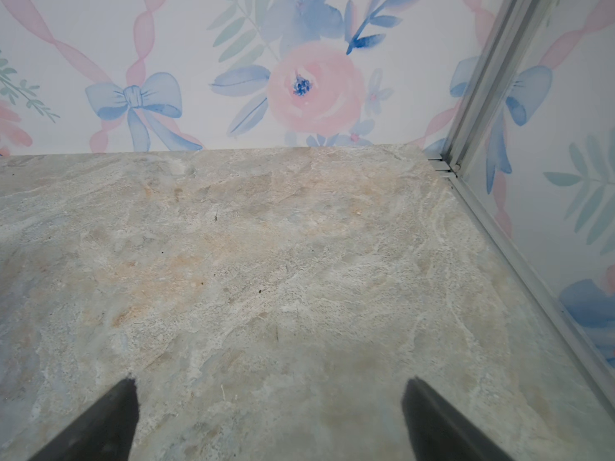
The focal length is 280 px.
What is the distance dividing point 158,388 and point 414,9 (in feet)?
1.585

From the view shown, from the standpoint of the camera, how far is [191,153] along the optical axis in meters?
0.434

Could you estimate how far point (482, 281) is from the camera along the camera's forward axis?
298mm

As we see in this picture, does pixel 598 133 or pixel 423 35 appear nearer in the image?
pixel 598 133

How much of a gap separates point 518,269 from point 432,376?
7.42 inches

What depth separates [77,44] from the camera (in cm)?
34.5

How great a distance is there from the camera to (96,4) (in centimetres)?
32.5

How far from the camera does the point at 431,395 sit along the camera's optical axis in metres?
0.086

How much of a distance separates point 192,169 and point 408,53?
0.340m

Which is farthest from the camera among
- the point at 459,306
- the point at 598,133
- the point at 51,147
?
the point at 51,147

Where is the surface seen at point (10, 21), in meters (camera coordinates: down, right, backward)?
(-0.255, -0.384, -0.320)

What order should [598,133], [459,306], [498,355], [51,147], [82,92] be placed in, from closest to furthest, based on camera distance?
[498,355]
[459,306]
[598,133]
[82,92]
[51,147]

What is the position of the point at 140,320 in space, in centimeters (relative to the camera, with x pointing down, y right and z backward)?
(7.7, -15.3, -23.9)

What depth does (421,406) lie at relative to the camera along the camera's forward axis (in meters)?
0.089

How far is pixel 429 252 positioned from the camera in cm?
32.0

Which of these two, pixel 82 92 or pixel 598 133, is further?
pixel 82 92

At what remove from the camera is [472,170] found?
47.8cm

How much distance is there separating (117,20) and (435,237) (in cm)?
46.7

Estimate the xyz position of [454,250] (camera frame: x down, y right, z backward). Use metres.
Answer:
(0.020, 0.155, -0.325)

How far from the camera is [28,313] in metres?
0.233

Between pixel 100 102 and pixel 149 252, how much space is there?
0.267 meters

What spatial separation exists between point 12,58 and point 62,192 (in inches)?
7.36

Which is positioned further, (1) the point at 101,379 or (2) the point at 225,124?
(2) the point at 225,124
